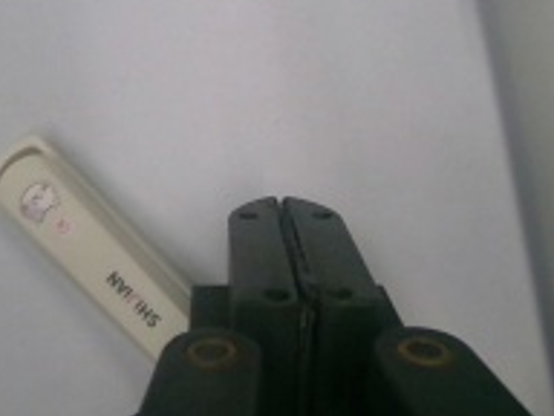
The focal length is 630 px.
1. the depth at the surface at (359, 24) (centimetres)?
12.0cm
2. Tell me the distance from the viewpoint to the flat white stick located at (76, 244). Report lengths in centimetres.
11.4cm
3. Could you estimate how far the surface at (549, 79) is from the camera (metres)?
0.119m
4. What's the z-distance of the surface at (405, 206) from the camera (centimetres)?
11.7cm
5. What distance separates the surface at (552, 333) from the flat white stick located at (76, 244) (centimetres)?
8.7cm
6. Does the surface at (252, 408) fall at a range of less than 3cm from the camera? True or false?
false
